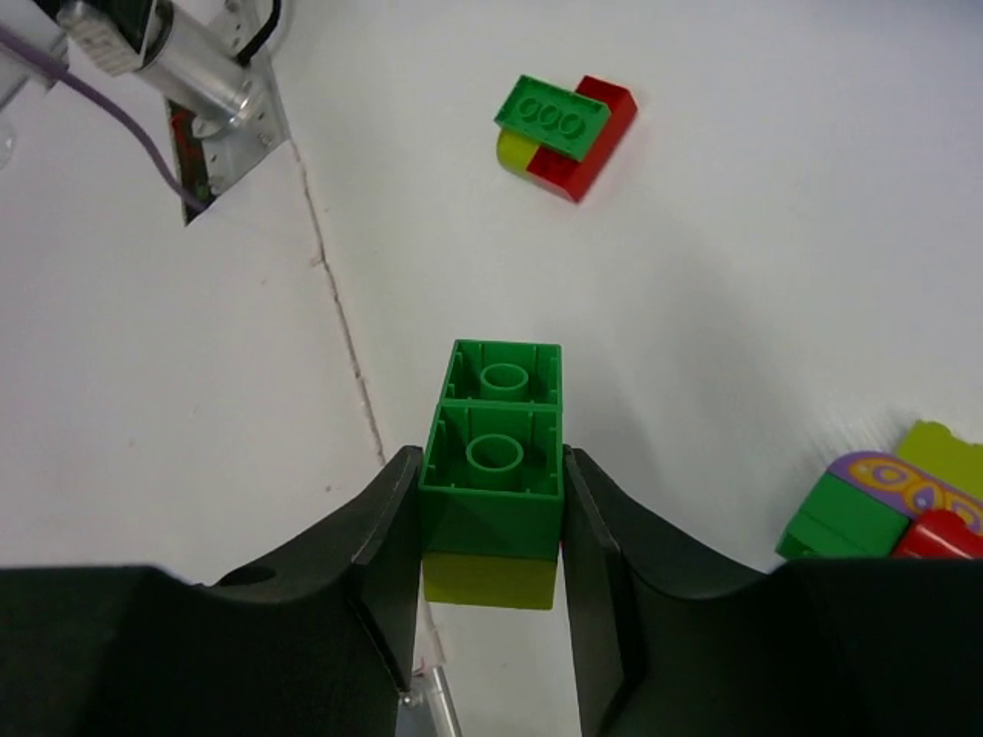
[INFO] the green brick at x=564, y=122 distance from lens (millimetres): 333
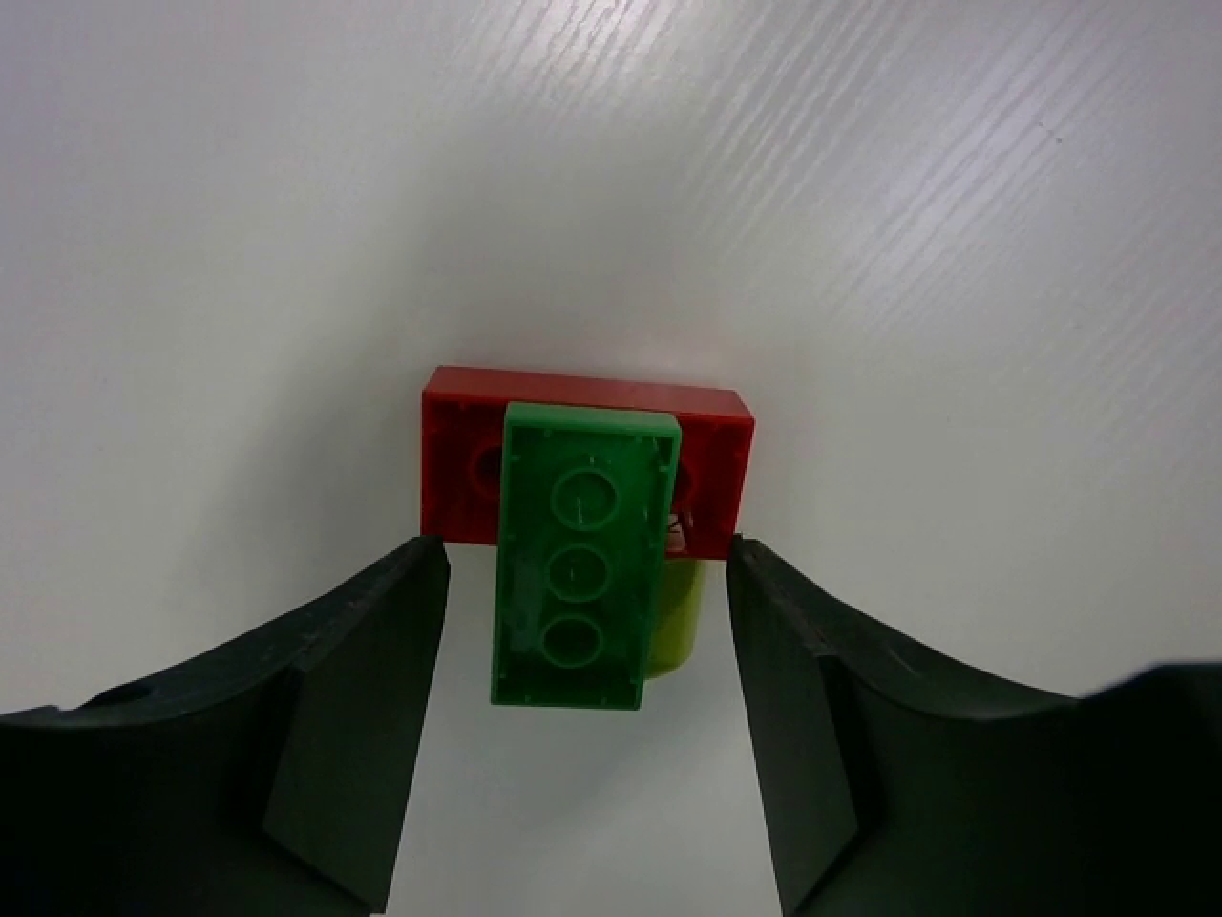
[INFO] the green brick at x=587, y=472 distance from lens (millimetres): 136
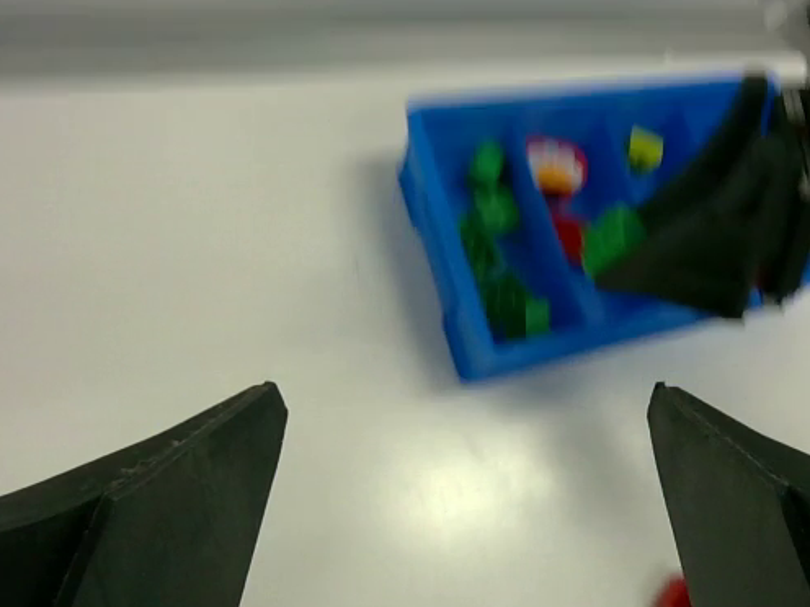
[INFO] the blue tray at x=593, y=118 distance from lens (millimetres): 525
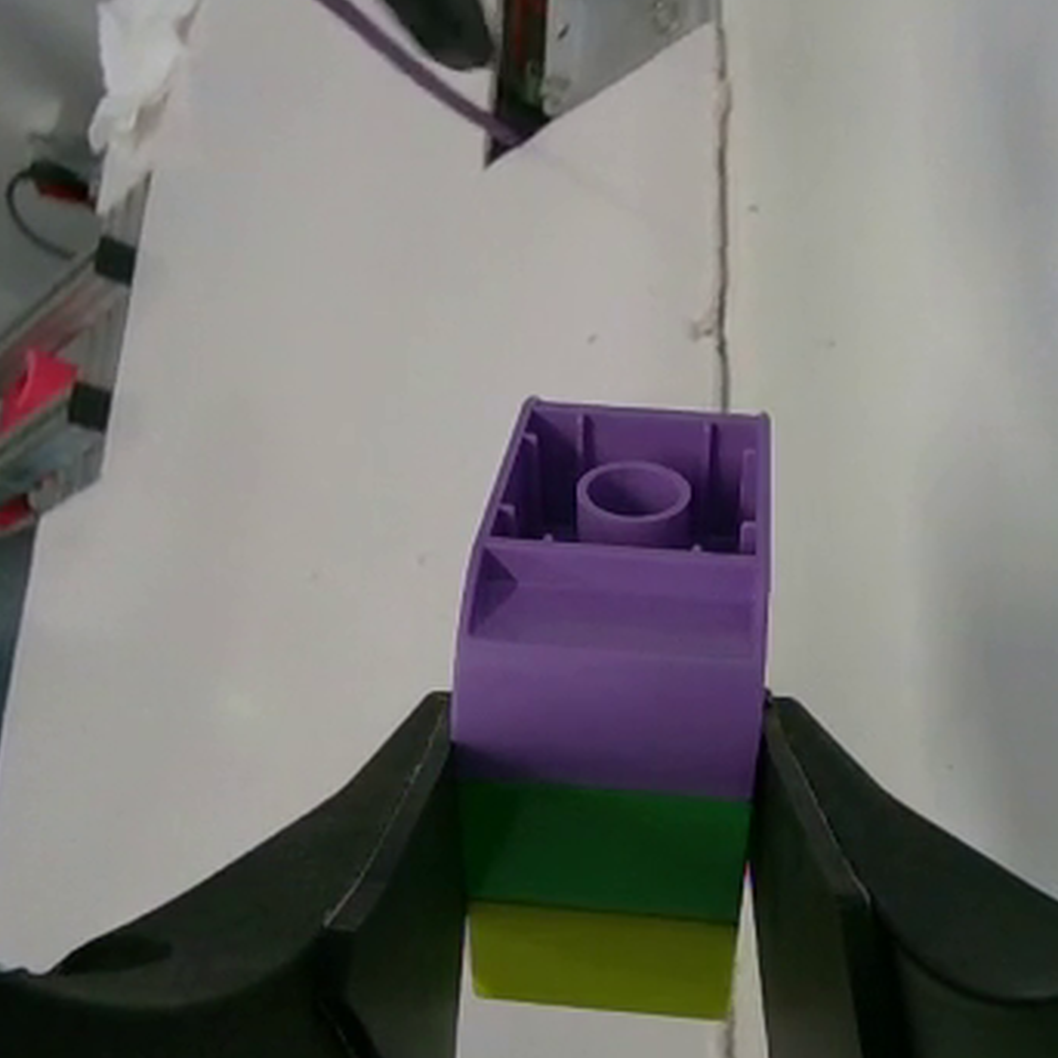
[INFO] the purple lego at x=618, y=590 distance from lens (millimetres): 127
